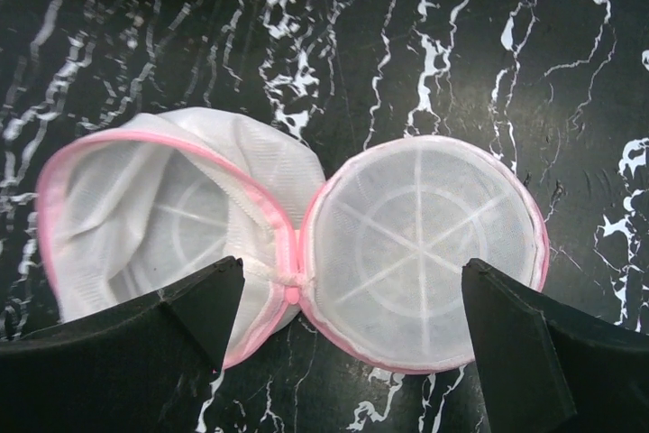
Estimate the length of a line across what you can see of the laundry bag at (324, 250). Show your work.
Actual span ≈ 32.3 cm
Endpoints: (39, 217), (544, 277)
Span in pixels = √((544 − 39)² + (277 − 217)²) = 509 px
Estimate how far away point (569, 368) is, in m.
0.072
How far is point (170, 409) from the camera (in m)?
0.095
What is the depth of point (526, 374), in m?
0.090
